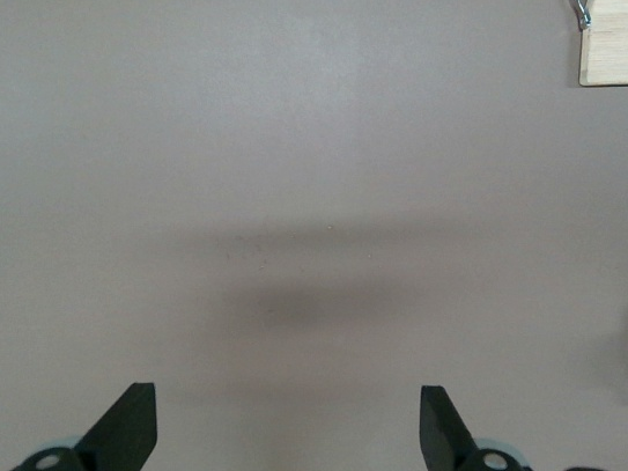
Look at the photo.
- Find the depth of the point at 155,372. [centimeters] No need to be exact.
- 58 centimeters, roughly.
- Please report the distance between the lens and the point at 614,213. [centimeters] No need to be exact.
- It's about 53 centimeters away.
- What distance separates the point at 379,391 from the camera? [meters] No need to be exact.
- Looks like 0.59 meters.
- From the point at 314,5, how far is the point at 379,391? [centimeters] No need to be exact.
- It's about 47 centimeters.
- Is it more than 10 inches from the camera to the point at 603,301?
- Yes.
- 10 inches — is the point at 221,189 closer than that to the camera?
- No.
